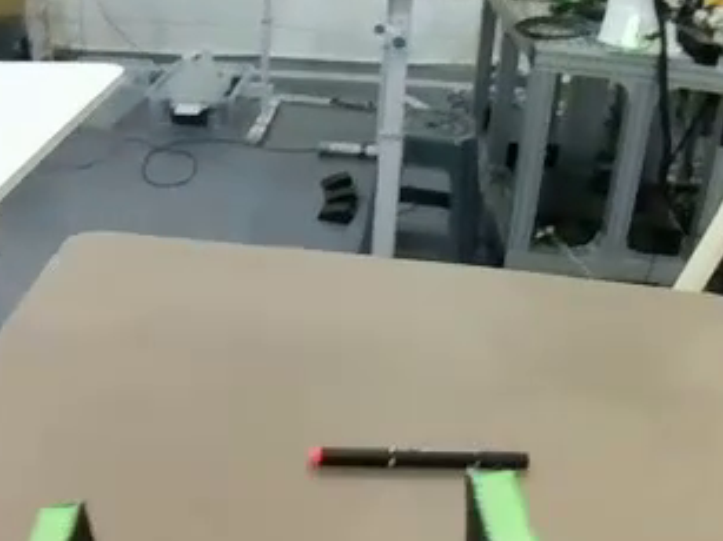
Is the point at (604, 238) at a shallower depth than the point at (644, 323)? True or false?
False

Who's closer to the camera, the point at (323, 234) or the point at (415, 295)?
The point at (415, 295) is closest.

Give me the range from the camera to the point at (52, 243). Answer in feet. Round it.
8 ft.

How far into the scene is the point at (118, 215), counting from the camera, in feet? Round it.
Around 9 ft.

